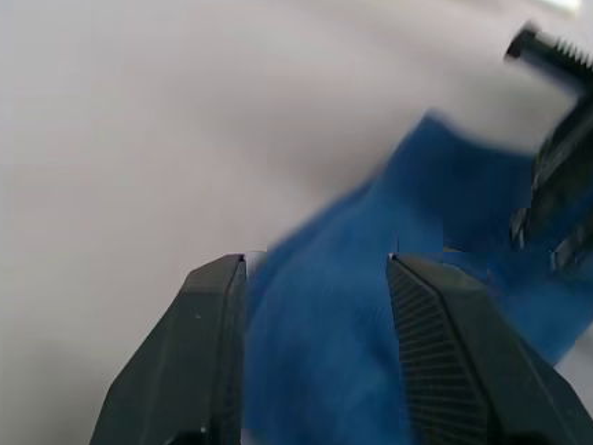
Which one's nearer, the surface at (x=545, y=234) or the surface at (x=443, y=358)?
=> the surface at (x=443, y=358)
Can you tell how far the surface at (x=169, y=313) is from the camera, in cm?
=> 7.6 cm
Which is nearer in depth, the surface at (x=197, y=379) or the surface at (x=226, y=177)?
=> the surface at (x=197, y=379)
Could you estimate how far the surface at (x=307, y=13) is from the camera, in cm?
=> 24.6 cm
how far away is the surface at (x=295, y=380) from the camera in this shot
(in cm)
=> 13.0 cm
